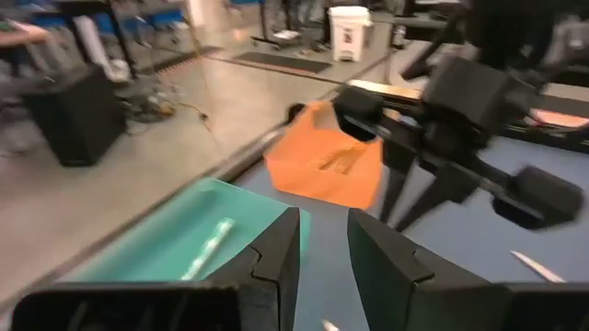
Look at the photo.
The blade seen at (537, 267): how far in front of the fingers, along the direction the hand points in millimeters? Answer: Roughly 211 mm.
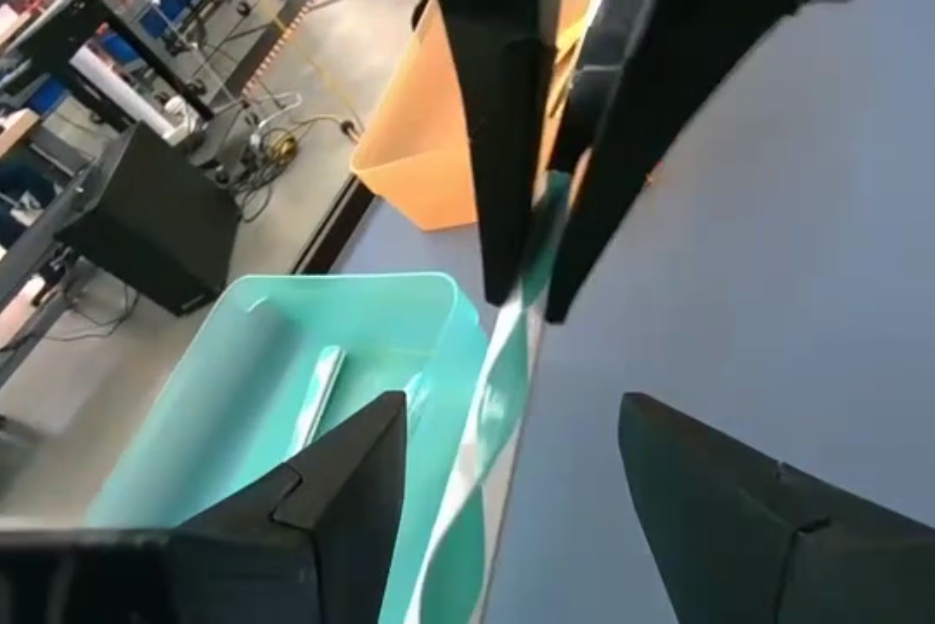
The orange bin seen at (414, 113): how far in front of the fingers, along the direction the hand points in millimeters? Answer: Roughly 339 mm.
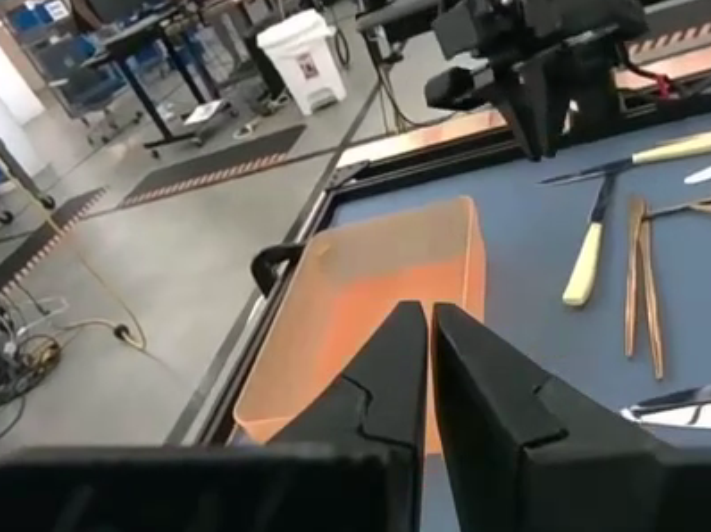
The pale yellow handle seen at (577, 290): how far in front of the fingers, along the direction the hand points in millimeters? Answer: Roughly 340 mm.
